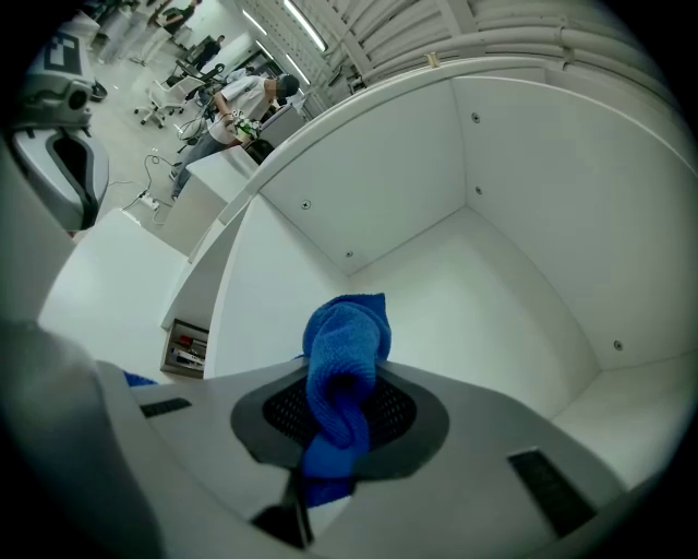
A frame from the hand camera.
Input: What distance separates point (480,322) from the camera?
(A) 19.8 cm
(B) 13.9 cm
(C) 9.8 cm
(D) 7.0 cm
Output: A
Input: Out of point (404,152) and point (380,381), which is closer in?
(A) point (380,381)
(B) point (404,152)
Output: A
Input: Is the camera more than 10 cm away from point (457,265)?
(A) No
(B) Yes
Output: B
Input: Estimate the true distance between point (380,381) and point (490,254).
(A) 29.1 cm
(B) 44.1 cm
Output: A
Input: From where this photo was taken, how far away is point (205,219)?
(A) 89.4 cm
(B) 196.2 cm
(C) 945.2 cm
(D) 430.6 cm
Output: A
